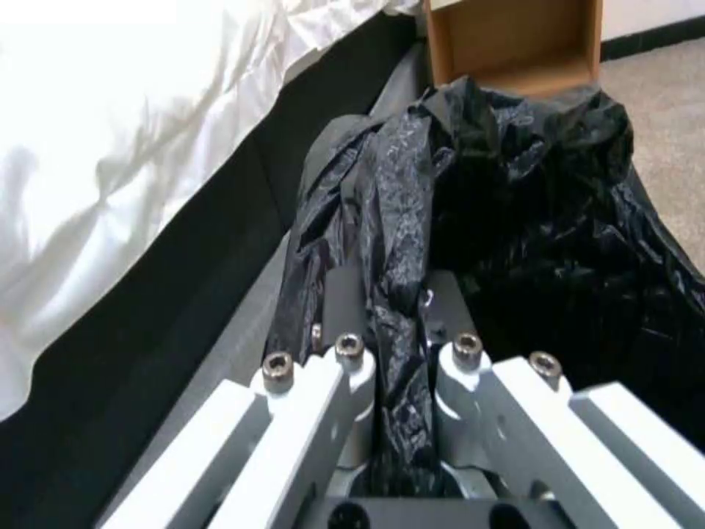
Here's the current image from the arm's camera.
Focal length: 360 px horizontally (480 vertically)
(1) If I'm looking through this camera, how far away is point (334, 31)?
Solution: Roughly 56.1cm
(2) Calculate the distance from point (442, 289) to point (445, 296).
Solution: Roughly 0.3cm
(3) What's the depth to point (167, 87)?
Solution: Roughly 27.6cm
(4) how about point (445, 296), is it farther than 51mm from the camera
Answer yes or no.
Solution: Yes
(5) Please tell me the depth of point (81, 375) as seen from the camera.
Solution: Roughly 26.9cm
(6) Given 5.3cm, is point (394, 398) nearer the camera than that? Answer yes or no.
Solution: No
